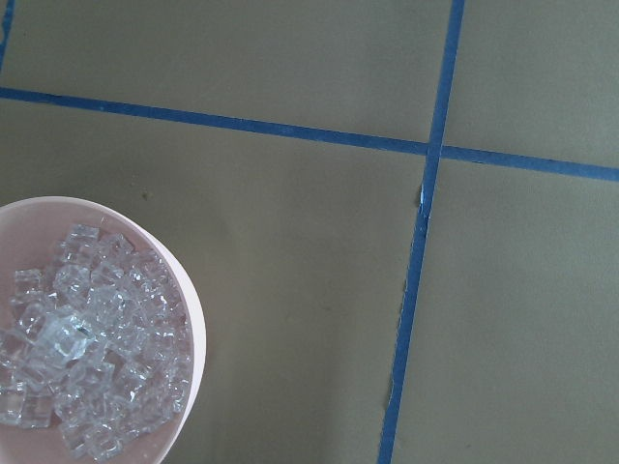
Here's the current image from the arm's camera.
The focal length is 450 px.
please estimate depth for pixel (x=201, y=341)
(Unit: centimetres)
30.0 cm
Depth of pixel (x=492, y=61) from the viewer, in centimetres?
36.1 cm
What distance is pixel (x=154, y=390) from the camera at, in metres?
0.327 m
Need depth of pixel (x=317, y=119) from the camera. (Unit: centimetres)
37.4 cm
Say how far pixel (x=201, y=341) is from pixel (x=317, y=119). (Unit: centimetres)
20.0 cm
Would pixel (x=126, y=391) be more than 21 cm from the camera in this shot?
yes
